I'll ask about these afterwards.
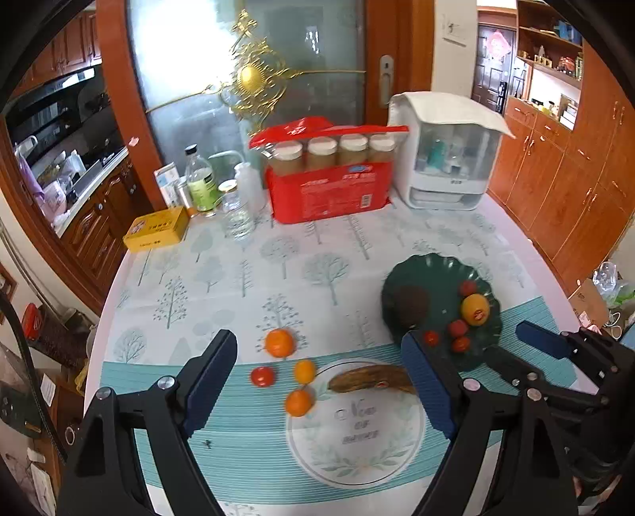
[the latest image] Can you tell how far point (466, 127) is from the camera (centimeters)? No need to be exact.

41 cm.

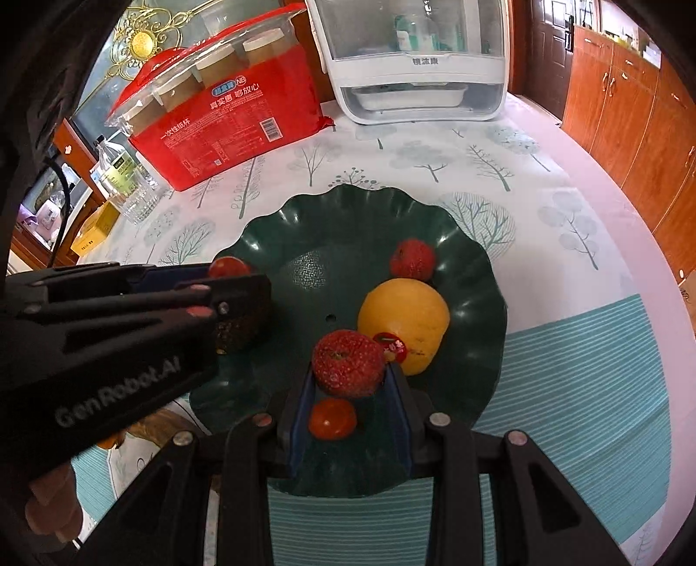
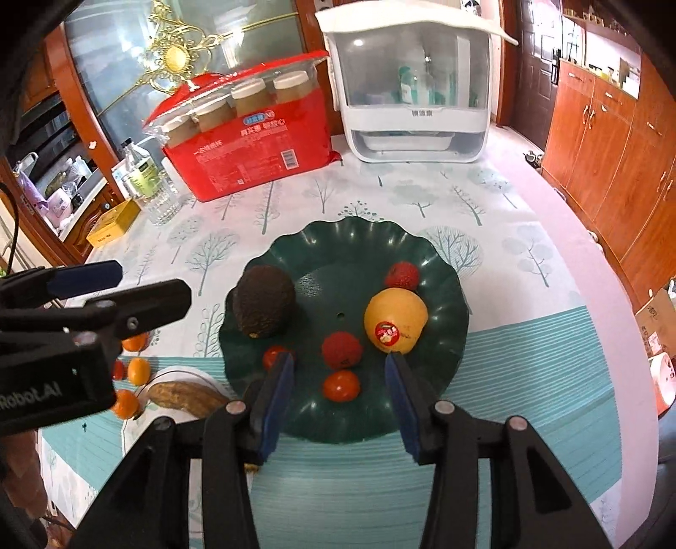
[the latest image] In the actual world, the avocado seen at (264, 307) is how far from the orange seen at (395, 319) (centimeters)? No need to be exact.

11 cm.

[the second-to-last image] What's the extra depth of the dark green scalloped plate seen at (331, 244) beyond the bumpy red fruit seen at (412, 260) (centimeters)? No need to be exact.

5 cm.

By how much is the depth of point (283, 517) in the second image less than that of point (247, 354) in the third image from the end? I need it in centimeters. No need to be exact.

23 cm.

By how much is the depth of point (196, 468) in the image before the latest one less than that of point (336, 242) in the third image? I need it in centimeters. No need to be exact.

24 cm.

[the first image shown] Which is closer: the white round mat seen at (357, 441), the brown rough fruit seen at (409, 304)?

The white round mat.

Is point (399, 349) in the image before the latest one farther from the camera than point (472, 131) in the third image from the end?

No.

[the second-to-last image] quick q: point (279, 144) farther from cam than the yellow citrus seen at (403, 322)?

Yes.

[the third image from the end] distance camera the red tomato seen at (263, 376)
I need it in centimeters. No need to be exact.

32 cm.

